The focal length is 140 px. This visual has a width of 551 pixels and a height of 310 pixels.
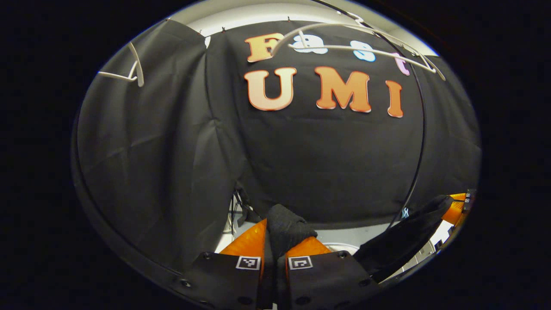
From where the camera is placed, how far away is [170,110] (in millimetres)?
525

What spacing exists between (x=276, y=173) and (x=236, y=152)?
0.32m

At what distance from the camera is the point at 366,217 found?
0.85 metres

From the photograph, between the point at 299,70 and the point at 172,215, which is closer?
the point at 172,215

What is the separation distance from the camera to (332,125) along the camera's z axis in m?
0.72

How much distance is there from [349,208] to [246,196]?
75.5cm

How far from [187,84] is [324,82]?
32.46 inches

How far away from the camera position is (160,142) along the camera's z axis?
18.97 inches

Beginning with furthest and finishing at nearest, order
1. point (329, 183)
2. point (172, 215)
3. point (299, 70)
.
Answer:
1. point (329, 183)
2. point (299, 70)
3. point (172, 215)

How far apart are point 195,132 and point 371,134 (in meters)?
1.08

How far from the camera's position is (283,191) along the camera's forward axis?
90.7 cm

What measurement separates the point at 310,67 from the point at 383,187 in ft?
3.35

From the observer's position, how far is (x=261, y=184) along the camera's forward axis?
93.2 centimetres

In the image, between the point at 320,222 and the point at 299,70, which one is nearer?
the point at 299,70

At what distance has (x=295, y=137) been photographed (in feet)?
2.59

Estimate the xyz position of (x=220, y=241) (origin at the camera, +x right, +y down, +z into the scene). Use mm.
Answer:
(-412, 723, 785)

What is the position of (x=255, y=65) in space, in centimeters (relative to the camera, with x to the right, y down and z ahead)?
(-12.4, -66.3, 69.5)

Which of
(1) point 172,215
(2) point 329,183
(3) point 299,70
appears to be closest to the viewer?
(1) point 172,215

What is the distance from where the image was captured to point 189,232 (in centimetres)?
59.2

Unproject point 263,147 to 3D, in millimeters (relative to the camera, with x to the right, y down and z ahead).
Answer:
(-72, -63, 855)

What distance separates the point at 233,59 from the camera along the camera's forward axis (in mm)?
705

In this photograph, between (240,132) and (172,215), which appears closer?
(172,215)

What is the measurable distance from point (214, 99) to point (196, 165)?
510 mm
